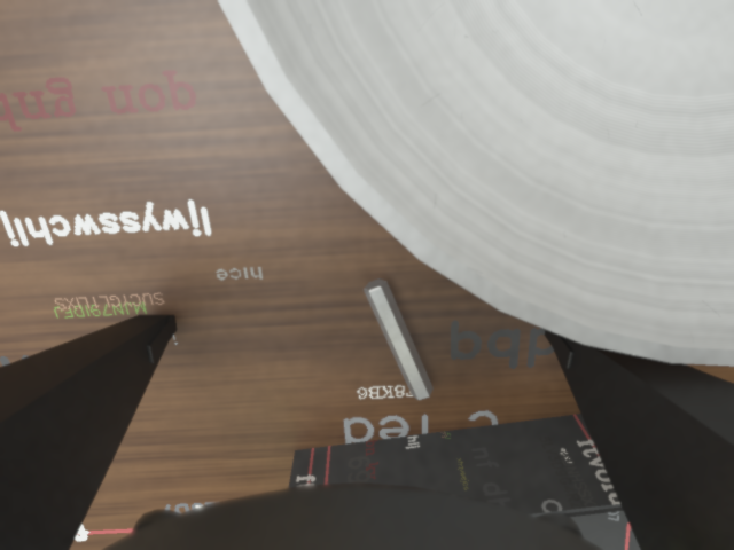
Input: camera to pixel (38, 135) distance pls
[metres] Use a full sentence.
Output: From the lens, pixel (38, 135) is about 0.098 metres away.
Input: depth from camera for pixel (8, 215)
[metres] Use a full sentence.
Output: Pixel (8, 215) has a depth from the camera of 0.105 metres.
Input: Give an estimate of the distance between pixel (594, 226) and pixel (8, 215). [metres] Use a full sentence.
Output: From pixel (594, 226) to pixel (8, 215) it is 0.122 metres.
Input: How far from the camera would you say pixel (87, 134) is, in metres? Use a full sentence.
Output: The depth of pixel (87, 134) is 0.098 metres.
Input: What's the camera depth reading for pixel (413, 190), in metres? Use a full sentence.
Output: In camera coordinates, pixel (413, 190) has a depth of 0.070 metres.
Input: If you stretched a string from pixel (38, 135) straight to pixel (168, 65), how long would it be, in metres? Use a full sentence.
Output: The actual distance between pixel (38, 135) and pixel (168, 65) is close to 0.032 metres.
